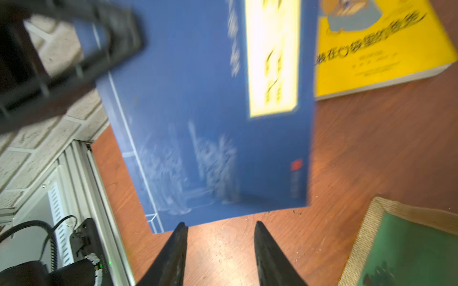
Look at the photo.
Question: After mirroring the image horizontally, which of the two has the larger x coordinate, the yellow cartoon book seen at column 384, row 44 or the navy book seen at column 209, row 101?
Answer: the navy book

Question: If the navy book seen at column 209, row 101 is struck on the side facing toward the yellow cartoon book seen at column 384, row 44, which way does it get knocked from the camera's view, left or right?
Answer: left

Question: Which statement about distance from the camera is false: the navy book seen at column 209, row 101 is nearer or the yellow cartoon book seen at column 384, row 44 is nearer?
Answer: the yellow cartoon book is nearer

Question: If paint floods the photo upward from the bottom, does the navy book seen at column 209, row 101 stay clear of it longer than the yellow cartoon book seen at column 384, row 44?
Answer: no

